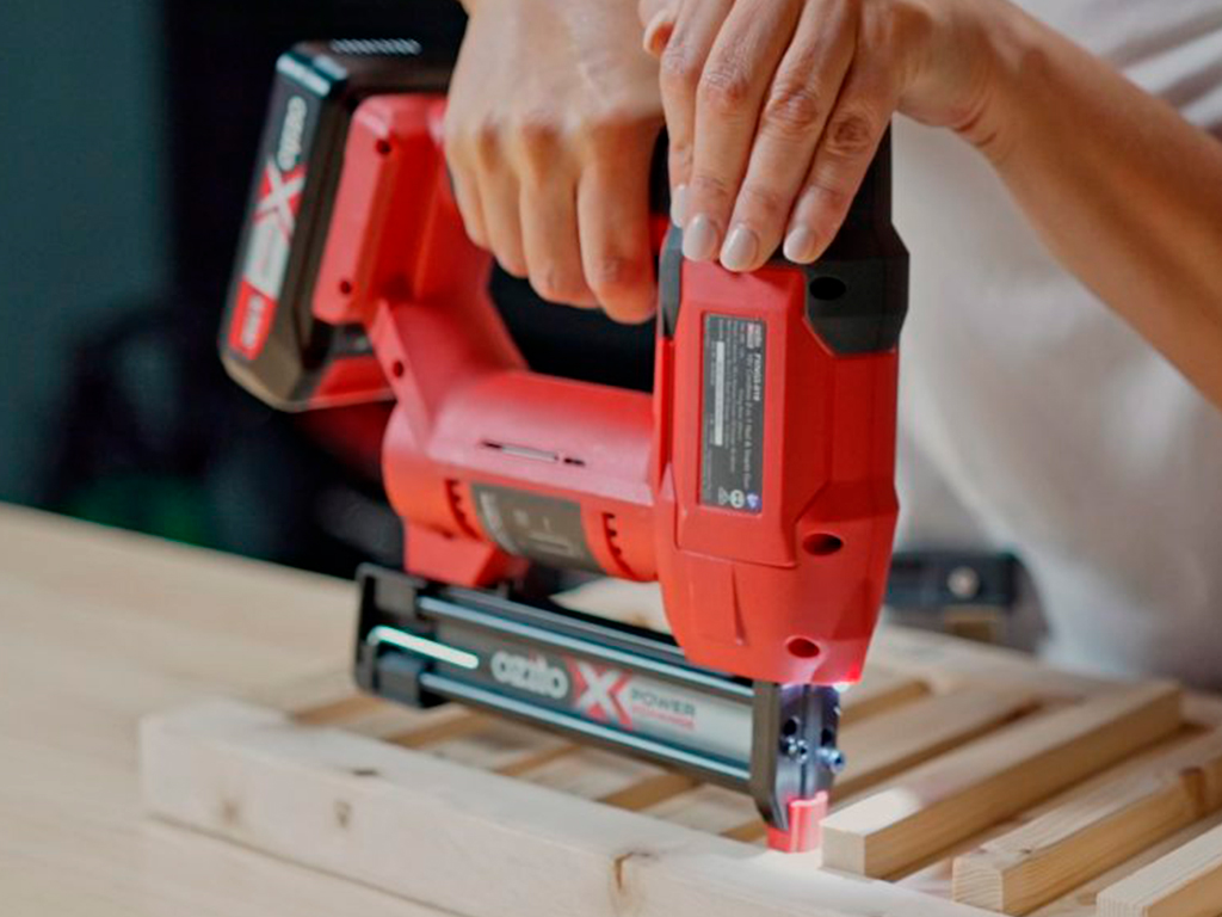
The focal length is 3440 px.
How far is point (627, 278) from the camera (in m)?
1.148
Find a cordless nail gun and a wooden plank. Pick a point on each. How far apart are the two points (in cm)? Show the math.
Cordless nail gun: pixel (580, 450), depth ≈ 119.2 cm
Wooden plank: pixel (995, 777), depth ≈ 117.2 cm
Gap in the image plane ≈ 18.0 cm
Depth gap = 119.2 - 117.2 = 2.0 cm
Distance = √(gap in the image plane² + depth gap²) = √(18.0² + 2.0²) = 18.1 cm
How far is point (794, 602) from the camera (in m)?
1.100
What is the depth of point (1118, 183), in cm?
115.9
